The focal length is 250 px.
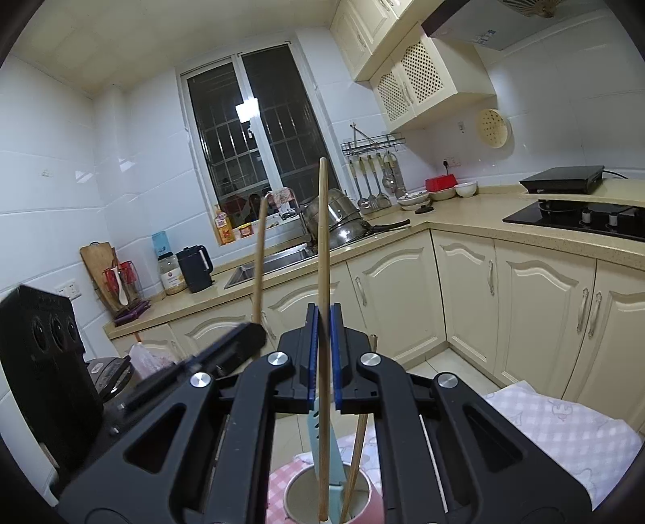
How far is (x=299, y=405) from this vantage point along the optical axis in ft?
0.21

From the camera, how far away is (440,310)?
3.892ft

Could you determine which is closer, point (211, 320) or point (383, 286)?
point (211, 320)

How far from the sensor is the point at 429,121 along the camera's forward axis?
1.38 meters

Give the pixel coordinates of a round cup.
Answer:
[294,484]

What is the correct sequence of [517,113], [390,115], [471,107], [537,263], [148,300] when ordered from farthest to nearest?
1. [390,115]
2. [148,300]
3. [471,107]
4. [517,113]
5. [537,263]

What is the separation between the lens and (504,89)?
0.80 meters

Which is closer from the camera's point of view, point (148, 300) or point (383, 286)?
point (383, 286)

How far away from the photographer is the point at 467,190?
1321 mm

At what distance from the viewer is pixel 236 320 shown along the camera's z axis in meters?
0.99

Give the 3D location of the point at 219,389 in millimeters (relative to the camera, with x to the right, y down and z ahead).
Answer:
(-34, 45, 65)

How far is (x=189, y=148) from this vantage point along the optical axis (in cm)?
133.7

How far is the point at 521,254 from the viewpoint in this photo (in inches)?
23.08

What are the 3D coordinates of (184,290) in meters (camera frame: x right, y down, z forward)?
(-0.834, 0.248, 1.294)

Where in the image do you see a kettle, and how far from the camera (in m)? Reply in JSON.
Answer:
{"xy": [196, 268], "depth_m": 1.152}

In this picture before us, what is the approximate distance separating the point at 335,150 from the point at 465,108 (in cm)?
89.1

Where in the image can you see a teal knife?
[313, 427]

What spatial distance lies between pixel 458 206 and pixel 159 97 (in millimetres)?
2031

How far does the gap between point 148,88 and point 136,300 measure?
146.3cm

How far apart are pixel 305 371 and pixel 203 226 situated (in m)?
1.56
